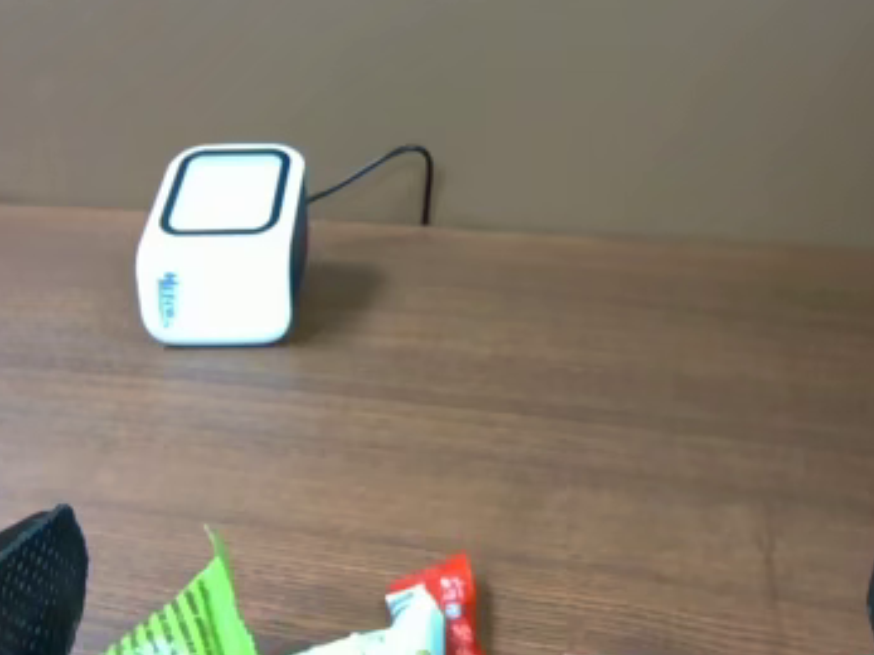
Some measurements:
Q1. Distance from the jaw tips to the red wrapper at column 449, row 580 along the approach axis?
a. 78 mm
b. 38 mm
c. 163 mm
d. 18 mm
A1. c. 163 mm

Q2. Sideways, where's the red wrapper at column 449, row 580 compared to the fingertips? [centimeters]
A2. Left by 1.2 cm

